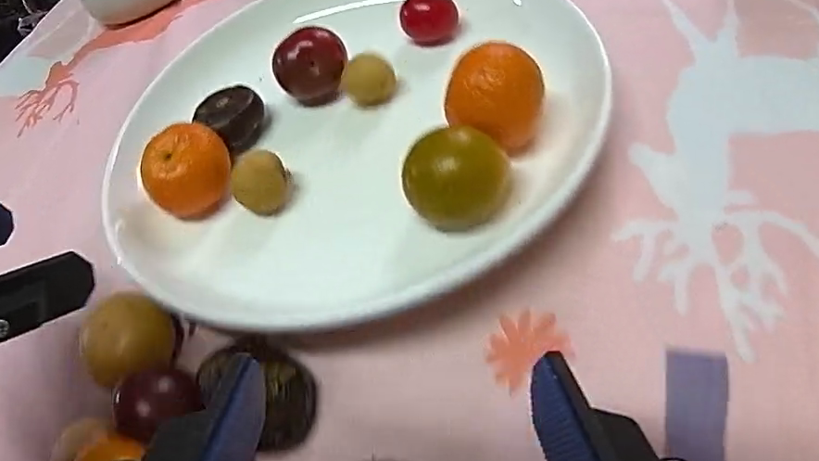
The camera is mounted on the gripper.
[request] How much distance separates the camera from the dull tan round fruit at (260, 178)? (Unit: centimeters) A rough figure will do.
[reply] Roughly 25 cm from the viewpoint.
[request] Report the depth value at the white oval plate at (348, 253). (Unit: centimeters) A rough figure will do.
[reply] Roughly 24 cm.
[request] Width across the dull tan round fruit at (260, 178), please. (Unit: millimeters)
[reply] Looks like 27 mm.
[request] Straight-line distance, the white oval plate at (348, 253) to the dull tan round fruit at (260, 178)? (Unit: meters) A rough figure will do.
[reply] 0.05 m
